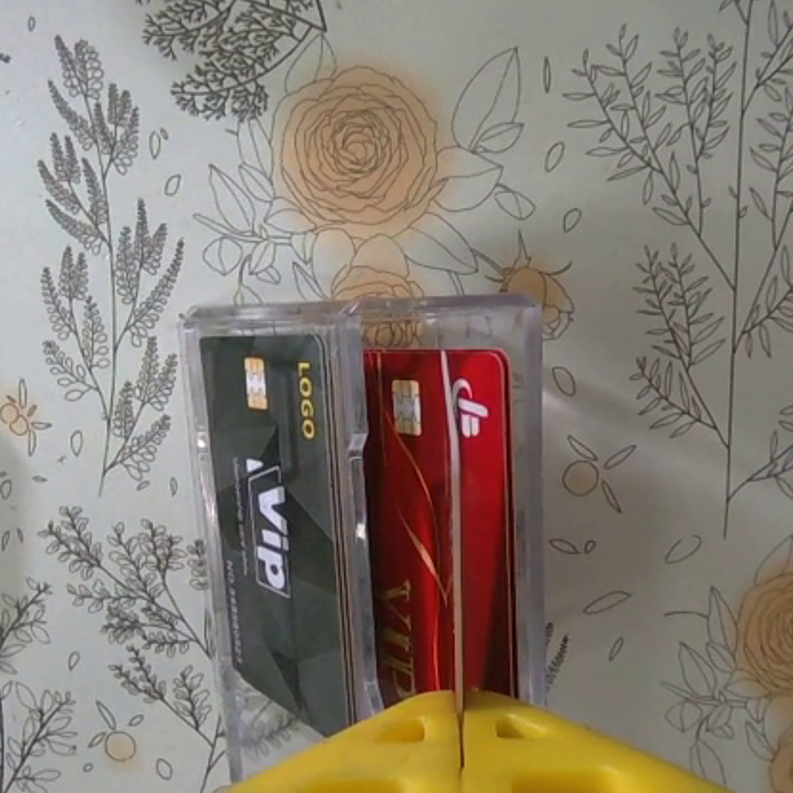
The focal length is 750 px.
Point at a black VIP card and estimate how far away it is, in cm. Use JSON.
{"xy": [264, 383], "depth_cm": 15.8}
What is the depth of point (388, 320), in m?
0.140
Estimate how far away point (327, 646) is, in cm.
15.6
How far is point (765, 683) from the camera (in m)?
0.204
